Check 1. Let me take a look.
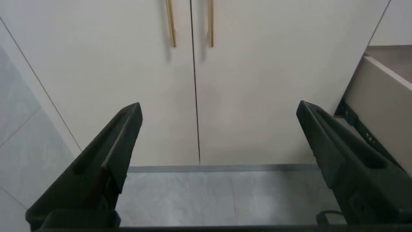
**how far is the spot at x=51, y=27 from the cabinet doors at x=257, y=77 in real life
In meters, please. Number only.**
0.477

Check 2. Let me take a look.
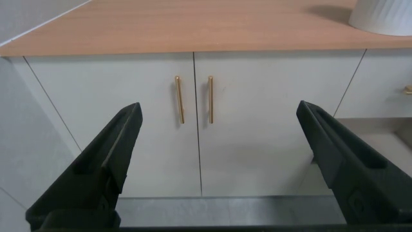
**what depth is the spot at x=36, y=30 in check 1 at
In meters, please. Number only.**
0.445

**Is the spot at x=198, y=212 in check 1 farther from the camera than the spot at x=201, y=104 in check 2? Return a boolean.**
True

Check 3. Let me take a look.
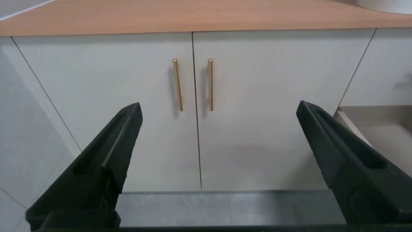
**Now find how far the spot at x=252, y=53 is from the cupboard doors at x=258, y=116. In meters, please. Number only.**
0.198

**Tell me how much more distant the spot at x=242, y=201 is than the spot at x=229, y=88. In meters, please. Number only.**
0.410

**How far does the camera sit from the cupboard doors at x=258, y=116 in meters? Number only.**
0.611

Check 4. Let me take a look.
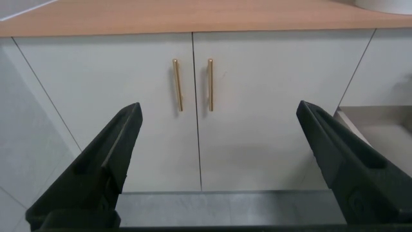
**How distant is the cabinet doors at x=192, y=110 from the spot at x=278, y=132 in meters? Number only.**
0.281

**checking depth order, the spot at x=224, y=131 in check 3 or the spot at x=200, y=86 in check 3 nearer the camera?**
spot at x=200, y=86 in check 3

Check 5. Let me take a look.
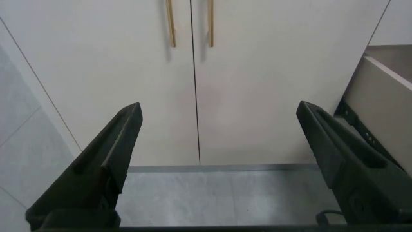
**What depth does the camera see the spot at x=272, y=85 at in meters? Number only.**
0.548

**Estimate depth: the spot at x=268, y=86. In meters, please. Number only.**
0.549

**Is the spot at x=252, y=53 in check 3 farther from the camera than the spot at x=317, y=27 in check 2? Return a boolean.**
False

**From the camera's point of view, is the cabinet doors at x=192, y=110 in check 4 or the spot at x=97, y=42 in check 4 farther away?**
cabinet doors at x=192, y=110 in check 4

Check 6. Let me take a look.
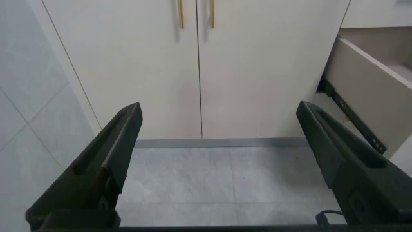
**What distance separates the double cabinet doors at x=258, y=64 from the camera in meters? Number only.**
0.662

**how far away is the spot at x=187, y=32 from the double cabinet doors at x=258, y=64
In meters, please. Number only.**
0.240

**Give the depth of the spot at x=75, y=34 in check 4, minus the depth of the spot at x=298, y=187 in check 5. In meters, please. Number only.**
-0.372

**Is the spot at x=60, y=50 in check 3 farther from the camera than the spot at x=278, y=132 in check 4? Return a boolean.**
False

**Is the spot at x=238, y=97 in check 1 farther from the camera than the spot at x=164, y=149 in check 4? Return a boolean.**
False

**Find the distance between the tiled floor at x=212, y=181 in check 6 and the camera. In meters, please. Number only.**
0.844

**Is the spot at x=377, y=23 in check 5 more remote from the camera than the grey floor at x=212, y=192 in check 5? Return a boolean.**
False

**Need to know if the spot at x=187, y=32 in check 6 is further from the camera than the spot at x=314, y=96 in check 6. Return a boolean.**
False

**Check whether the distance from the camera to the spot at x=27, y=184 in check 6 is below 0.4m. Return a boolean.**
False

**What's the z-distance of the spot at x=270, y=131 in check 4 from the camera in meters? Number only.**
0.653

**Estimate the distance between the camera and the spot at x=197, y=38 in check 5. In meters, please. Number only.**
0.464

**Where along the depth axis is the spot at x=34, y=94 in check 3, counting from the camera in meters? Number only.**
0.545

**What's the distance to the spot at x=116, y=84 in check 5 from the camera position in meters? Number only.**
0.537

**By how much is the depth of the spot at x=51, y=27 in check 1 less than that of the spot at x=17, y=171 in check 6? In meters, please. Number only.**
0.067

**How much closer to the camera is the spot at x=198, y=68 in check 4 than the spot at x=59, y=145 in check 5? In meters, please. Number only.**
0.142

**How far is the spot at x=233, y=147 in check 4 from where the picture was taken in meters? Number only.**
0.701

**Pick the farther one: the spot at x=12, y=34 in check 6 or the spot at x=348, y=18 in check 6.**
spot at x=348, y=18 in check 6

